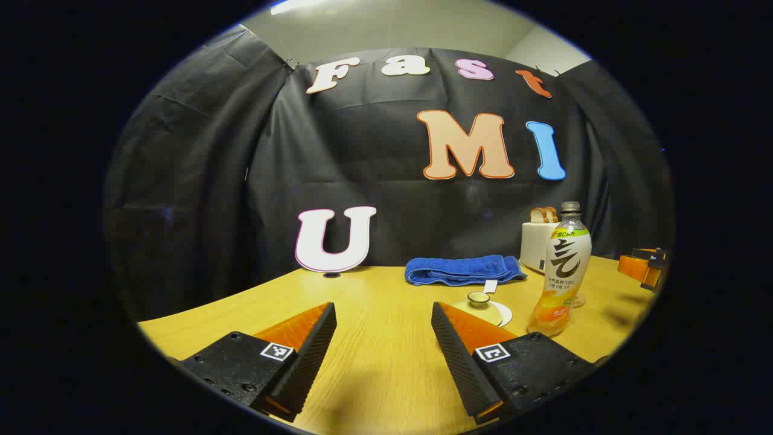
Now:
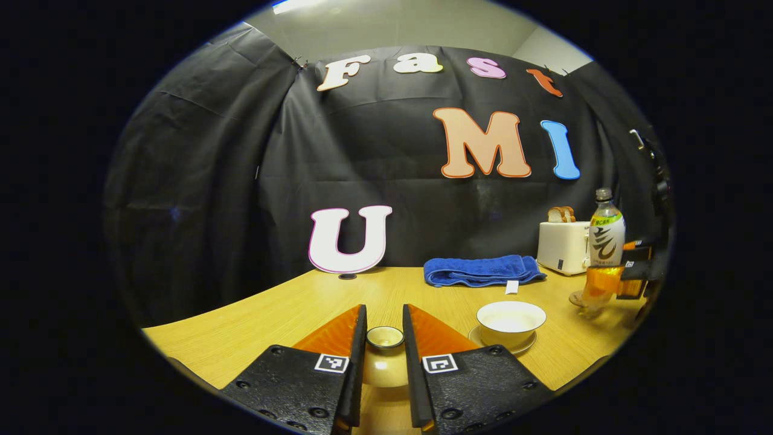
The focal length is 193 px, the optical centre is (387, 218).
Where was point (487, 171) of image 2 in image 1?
[469, 173]
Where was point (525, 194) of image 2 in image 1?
[508, 194]
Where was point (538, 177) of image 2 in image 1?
[522, 178]
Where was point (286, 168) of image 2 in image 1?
[274, 169]
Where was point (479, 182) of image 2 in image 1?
[461, 183]
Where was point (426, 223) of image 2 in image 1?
[408, 223]
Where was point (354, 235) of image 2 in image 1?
[339, 235]
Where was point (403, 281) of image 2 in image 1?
[384, 280]
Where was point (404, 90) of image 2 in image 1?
[391, 92]
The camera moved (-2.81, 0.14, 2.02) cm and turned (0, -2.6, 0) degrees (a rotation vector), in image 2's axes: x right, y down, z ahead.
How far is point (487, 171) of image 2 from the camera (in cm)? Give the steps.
Same point in image 1: (469, 173)
Lens distortion: too large to triangulate
Estimated depth: about 62.6 cm
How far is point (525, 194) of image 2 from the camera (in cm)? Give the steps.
Same point in image 1: (508, 194)
Lens distortion: too large to triangulate
Estimated depth: about 59.6 cm
